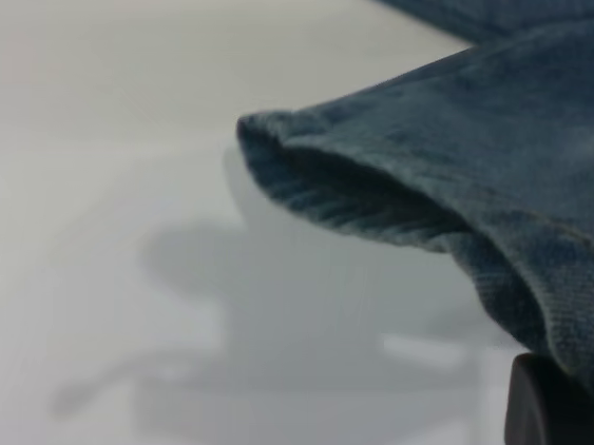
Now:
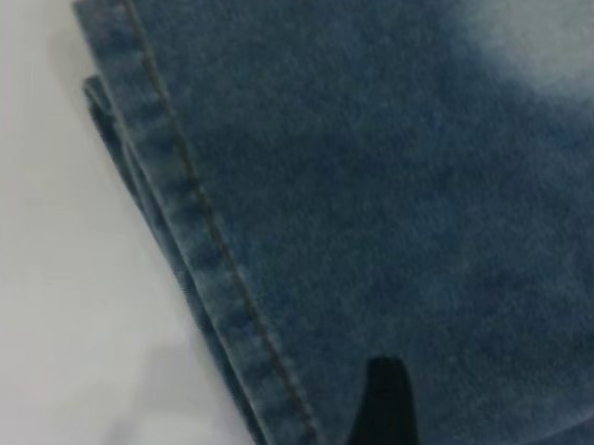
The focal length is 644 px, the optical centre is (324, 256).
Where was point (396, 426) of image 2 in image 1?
on the gripper
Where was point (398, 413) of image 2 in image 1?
on the gripper
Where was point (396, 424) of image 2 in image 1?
on the gripper
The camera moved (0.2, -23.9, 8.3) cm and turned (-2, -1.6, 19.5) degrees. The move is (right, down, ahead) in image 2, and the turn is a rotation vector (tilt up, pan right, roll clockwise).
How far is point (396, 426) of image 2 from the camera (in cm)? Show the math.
Match in image 1: it moves with the camera, so can't triangulate
Depth: about 10.0 cm
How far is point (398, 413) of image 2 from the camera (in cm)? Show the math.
Match in image 1: it moves with the camera, so can't triangulate
Depth: about 10.3 cm
